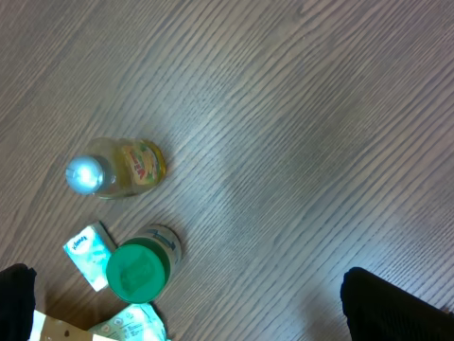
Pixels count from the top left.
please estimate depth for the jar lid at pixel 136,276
32.4 cm.
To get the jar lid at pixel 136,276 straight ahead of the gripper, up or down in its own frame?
Down.
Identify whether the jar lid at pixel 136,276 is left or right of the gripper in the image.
Left.
